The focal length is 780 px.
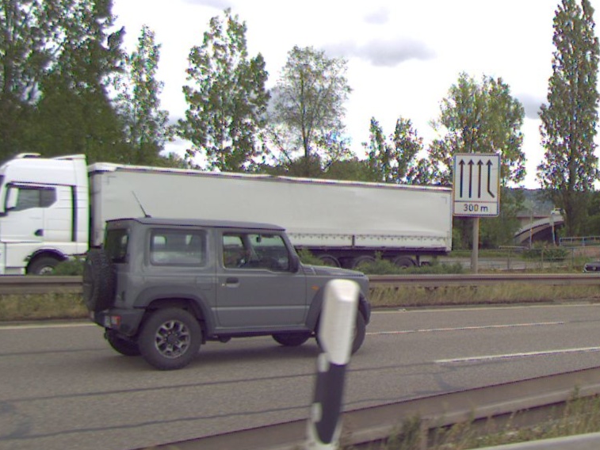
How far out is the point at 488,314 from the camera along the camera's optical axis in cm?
1565

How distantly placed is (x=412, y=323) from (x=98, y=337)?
6.72m

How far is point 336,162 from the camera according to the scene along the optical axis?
5858 centimetres

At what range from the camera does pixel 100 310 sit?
349 inches

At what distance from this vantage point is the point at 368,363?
9.33 metres

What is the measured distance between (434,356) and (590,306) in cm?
986

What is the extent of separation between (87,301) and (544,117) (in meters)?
58.1

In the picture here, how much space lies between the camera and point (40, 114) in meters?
42.9

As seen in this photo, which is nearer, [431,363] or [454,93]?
[431,363]

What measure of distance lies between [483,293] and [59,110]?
28.1 meters

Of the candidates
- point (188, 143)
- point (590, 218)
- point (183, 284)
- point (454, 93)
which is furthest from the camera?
point (590, 218)

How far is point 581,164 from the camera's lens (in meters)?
60.4

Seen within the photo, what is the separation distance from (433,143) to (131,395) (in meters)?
48.6

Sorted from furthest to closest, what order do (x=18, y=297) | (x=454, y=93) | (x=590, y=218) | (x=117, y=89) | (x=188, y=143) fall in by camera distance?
1. (x=590, y=218)
2. (x=454, y=93)
3. (x=188, y=143)
4. (x=117, y=89)
5. (x=18, y=297)

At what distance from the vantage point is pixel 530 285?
2030cm

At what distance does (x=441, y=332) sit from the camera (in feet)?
41.6

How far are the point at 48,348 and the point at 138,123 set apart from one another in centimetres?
3818

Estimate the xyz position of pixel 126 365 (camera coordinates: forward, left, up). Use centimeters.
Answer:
(929, 195, -155)

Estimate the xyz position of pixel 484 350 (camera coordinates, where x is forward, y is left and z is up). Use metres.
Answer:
(10.38, -2.52, -1.65)

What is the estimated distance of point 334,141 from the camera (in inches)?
1895

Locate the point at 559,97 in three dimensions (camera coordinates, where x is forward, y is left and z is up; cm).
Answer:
(6303, -2160, 1021)

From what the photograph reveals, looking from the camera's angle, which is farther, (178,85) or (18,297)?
(178,85)
